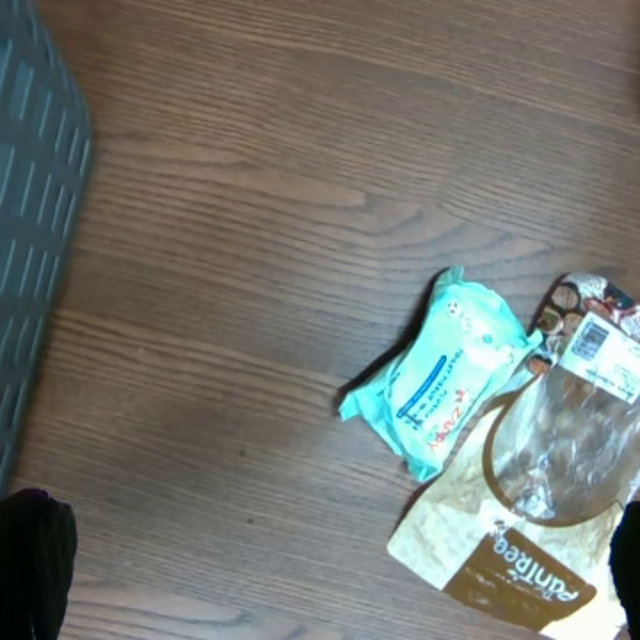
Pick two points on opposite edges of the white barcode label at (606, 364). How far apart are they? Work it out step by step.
Physical size: about 3.8 cm
Opposite edges: (595, 384), (624, 334)
Apparent size = sqrt((624 - 595)^2 + (384 - 334)^2) = 58 px
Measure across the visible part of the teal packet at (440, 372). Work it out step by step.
Physical size: about 11.6 cm
Opposite edges: (386, 442), (499, 297)
Apparent size = sqrt((499 - 386)^2 + (442 - 297)^2) = 184 px
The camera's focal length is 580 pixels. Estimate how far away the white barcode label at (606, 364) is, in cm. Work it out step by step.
Distance = focal length * physical size / apparent size = 580 * 3.8 / 58 = 38.0 cm
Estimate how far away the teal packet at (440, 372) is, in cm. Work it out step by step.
Distance = focal length * physical size / apparent size = 580 * 11.6 / 184 = 36.6 cm
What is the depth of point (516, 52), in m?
0.398
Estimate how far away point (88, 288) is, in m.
0.374
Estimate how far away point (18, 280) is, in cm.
29.8
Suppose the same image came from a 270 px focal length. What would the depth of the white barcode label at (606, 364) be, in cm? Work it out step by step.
Distance = focal length * physical size / apparent size = 270 * 3.8 / 58 = 17.7 cm
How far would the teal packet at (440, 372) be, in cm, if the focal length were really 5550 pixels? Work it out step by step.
Distance = focal length * physical size / apparent size = 5550 * 11.6 / 184 = 349.9 cm
